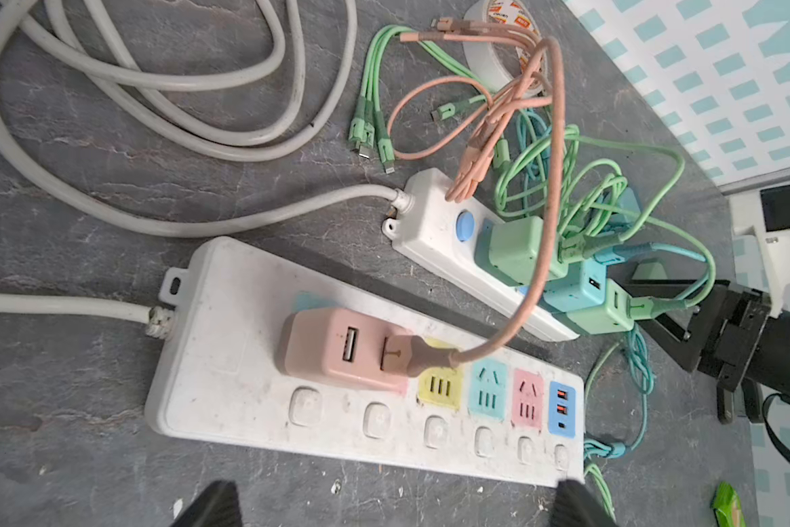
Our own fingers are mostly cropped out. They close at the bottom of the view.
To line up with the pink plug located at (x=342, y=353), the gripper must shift left.
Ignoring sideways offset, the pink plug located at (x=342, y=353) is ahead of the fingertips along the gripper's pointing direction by 0.08 m.
